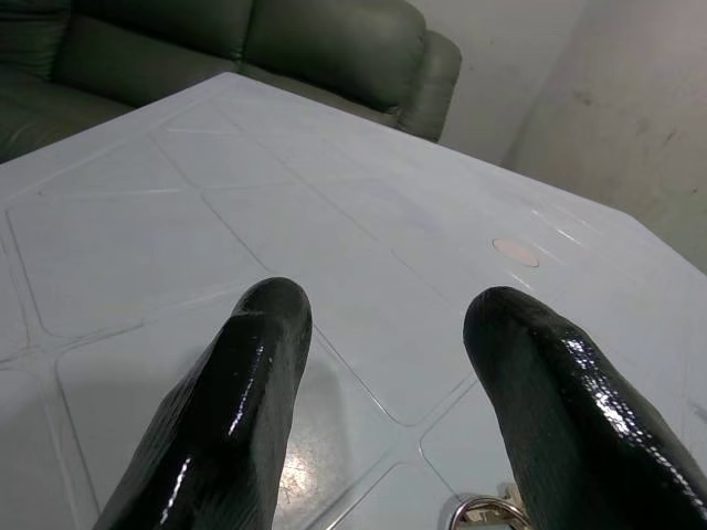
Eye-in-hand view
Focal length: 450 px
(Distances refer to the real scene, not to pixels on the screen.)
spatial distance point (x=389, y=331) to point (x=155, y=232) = 6 inches.
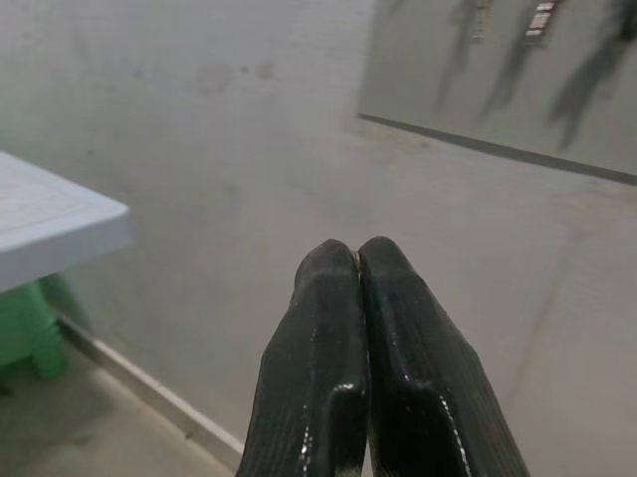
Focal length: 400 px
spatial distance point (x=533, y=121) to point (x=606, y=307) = 8 inches.
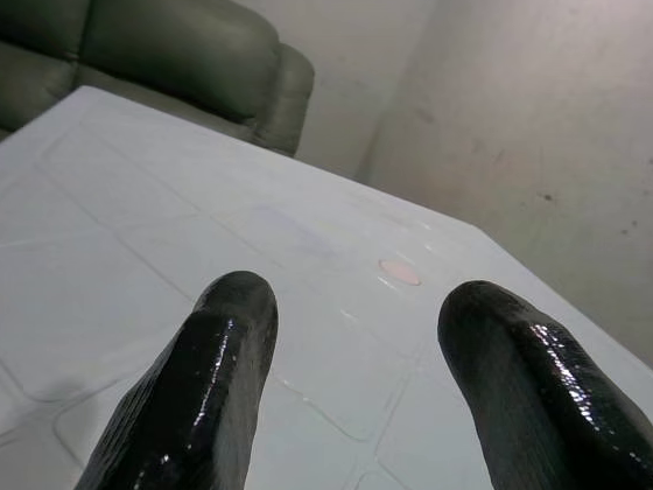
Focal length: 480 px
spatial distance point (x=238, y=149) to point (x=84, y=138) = 11 inches.
